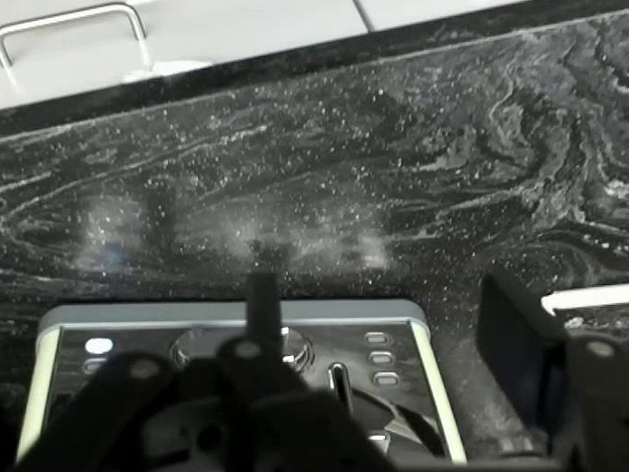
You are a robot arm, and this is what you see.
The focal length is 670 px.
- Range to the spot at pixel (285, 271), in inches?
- Approx. 18.4 inches.
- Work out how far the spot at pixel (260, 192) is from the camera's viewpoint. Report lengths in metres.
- Approx. 0.421 metres.
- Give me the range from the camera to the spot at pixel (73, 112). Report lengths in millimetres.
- Approx. 380 millimetres.
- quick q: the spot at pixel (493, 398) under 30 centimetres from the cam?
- No.
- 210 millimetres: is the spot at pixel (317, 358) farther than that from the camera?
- Yes.
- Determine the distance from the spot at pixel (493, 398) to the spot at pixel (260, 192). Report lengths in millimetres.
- Approx. 305 millimetres.
